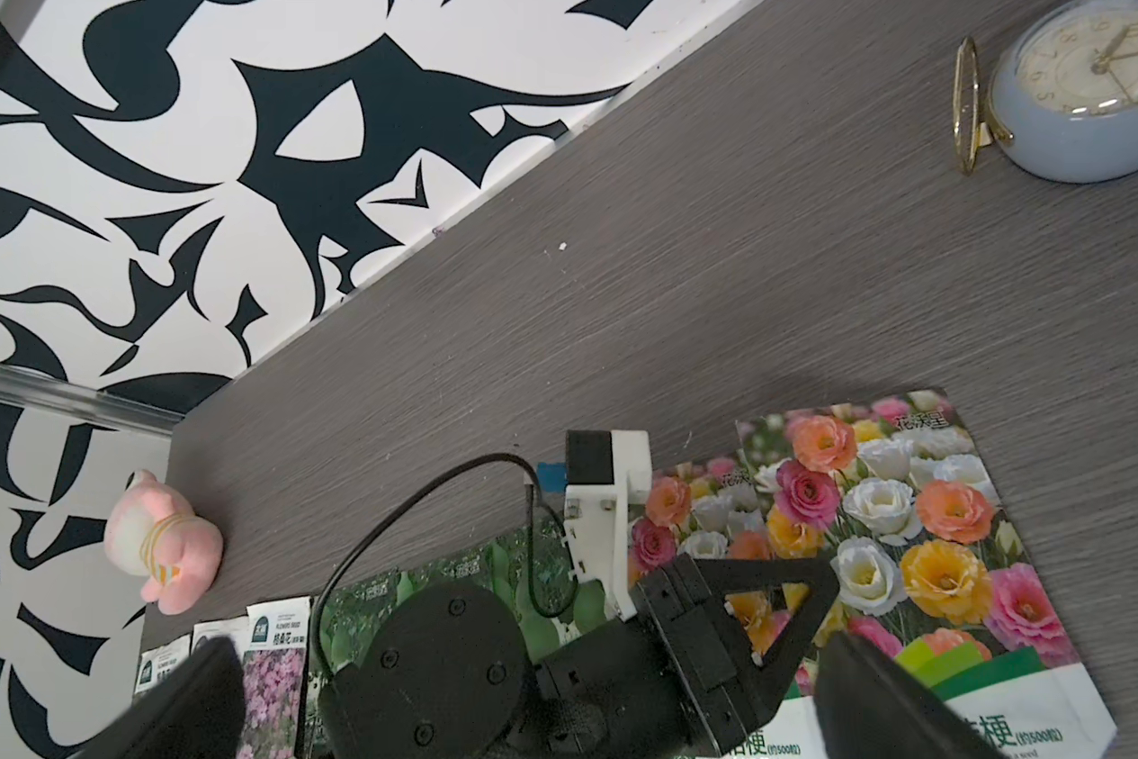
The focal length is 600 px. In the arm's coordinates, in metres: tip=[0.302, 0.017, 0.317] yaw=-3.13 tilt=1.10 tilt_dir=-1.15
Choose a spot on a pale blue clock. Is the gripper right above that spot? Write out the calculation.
Pale blue clock: pixel (1102, 85)
Spot straight below the gripper: (920, 670)
Offset right in the image ≈ 0.150 m
Offset up in the image ≈ 0.237 m
Image right, in the arm's axes = (cos(yaw), sin(yaw)) = (cos(-3.13), sin(-3.13)) = (-1.000, -0.012)
Image up, in the arm's axes = (-sin(yaw), cos(yaw)) = (0.012, -1.000)
Move = offset right · image right + offset up · image up = 0.150 · (-1.000, -0.012) + 0.237 · (0.012, -1.000) = (-0.147, -0.239) m
New position = tip + move = (0.302, 0.017) + (-0.147, -0.239) = (0.155, -0.222) m
Distance to move = √((-0.147)² + (-0.239)²) = 0.281 m
Lined up (within 0.02 m)? 0.281 ≥ 0.02, so no
